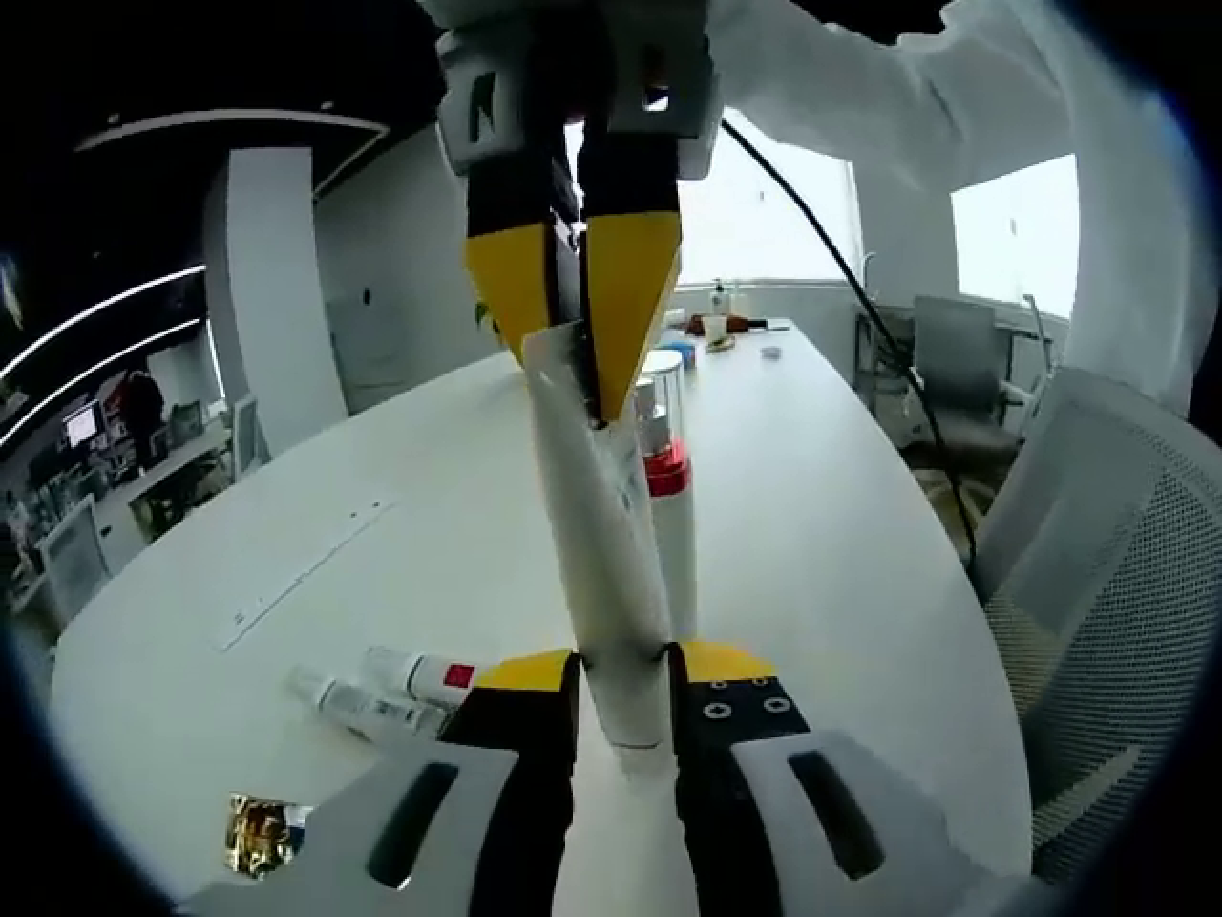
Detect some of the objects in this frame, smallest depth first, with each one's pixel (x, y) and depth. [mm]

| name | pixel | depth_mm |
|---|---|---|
| white tube | [596, 495] | 88 |
| white bottle | [373, 717] | 148 |
| white bottle | [428, 679] | 175 |
| white bottle | [720, 300] | 1389 |

